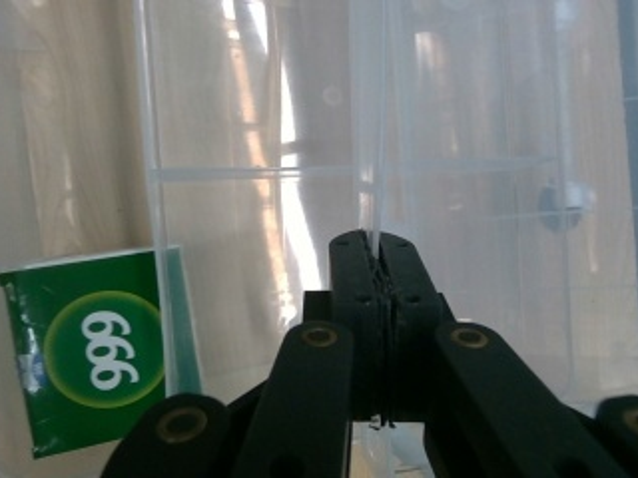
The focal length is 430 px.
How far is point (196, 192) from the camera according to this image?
0.278m

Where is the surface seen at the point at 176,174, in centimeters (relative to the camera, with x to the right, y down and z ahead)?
(-9.0, -4.1, 27.8)

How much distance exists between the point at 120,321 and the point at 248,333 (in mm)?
94

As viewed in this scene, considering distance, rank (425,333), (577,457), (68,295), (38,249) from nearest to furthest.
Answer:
1. (577,457)
2. (425,333)
3. (68,295)
4. (38,249)

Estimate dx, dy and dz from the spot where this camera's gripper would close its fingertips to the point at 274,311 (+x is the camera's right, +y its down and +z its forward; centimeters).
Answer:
(-4.0, 4.0, 16.6)

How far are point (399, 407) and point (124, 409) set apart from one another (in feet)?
0.543

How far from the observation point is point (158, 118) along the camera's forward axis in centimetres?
27.6

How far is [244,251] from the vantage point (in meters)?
0.278

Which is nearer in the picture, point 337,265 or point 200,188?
point 337,265

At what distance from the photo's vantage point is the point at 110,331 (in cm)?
19.7

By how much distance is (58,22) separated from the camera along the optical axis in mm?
259

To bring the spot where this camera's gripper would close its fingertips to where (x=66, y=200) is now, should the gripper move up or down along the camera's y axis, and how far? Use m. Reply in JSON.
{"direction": "up", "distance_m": 0.030}

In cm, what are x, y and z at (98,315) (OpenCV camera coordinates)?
(-9.8, 3.4, 19.6)

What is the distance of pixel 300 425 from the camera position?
0.053 m

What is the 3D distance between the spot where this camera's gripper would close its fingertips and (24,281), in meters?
0.158

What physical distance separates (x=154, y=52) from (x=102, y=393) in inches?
8.01

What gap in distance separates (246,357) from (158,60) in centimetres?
19.7

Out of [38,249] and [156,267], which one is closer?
[156,267]

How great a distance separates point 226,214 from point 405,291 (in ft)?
0.696

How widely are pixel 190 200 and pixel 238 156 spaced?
4.1 centimetres

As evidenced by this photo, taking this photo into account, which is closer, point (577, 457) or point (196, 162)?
point (577, 457)

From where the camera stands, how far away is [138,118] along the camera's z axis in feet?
0.898

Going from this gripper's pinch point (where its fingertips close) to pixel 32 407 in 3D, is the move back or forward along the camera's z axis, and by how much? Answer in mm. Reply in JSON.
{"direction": "forward", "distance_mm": 79}

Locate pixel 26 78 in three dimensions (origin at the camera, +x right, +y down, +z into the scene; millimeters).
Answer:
(-170, -93, 255)

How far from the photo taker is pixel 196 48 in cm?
27.8

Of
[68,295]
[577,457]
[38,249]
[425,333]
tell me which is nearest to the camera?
[577,457]

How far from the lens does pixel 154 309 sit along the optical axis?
0.202 metres
